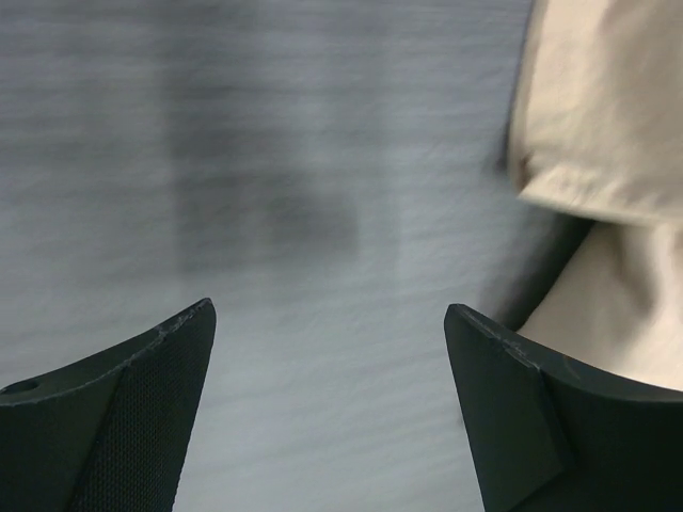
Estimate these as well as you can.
[request] In this picture, how far from the camera is pixel (528, 302)?
[A] 16.5 cm
[B] 23.1 cm
[reply] [B]
[request] In this picture, how far from the camera is pixel (61, 347)?
[A] 9.2 cm
[B] 16.2 cm
[C] 5.3 cm
[reply] [B]
[request] In this picture, how far from the camera is pixel (352, 38)?
[A] 3.9 cm
[B] 15.6 cm
[C] 7.8 cm
[D] 2.0 cm
[reply] [B]
[request] In this picture, how far from the camera is pixel (30, 33)?
[A] 34.9 cm
[B] 21.0 cm
[C] 58.1 cm
[D] 12.7 cm
[reply] [D]
[request] In this picture, how far from the camera is pixel (102, 249)?
[A] 15.4 cm
[B] 24.9 cm
[reply] [A]
[request] In this picture, how far from the camera is pixel (201, 193)?
[A] 11.3 cm
[B] 15.8 cm
[reply] [B]
[request] distance from pixel (30, 33) to pixel (61, 347)?
[A] 29.7 cm
[B] 6.7 cm
[C] 11.0 cm
[D] 18.1 cm
[reply] [C]
[request] Can you tell how far pixel (178, 21) is from the camera?
[A] 25.9 cm
[B] 13.7 cm
[reply] [B]
